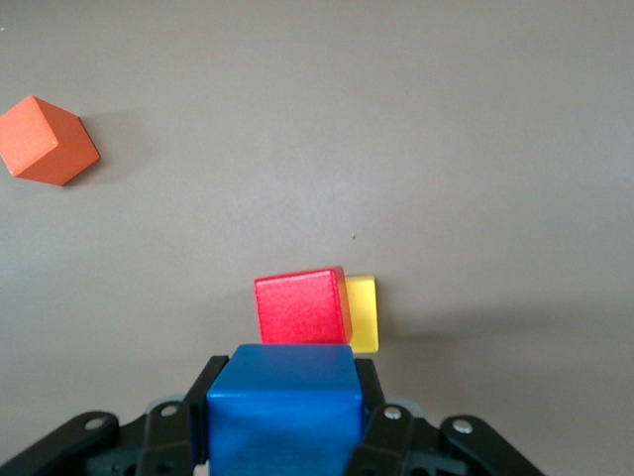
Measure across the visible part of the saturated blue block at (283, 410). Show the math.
True size: about 4.8 cm
Endpoints: (209, 410), (362, 410)
Apparent size = 362 - 209 = 153 px
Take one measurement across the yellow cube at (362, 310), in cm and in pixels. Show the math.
True size: about 5.3 cm
Endpoints: (360, 275), (365, 352)
Apparent size = sqrt((365 - 360)^2 + (352 - 275)^2) = 77 px
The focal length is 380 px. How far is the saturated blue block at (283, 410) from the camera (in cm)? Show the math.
Depth = focal length * true size / apparent size = 380 * 4.8 / 153 = 11.9 cm
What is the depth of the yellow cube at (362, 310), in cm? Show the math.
Depth = focal length * true size / apparent size = 380 * 5.3 / 77 = 26.2 cm
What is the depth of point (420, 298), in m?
0.304
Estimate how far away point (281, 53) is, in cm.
33.1
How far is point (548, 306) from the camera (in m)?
0.289
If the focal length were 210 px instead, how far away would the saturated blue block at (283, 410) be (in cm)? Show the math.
Depth = focal length * true size / apparent size = 210 * 4.8 / 153 = 6.6 cm
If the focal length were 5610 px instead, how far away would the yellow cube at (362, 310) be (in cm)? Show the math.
Depth = focal length * true size / apparent size = 5610 * 5.3 / 77 = 386.1 cm
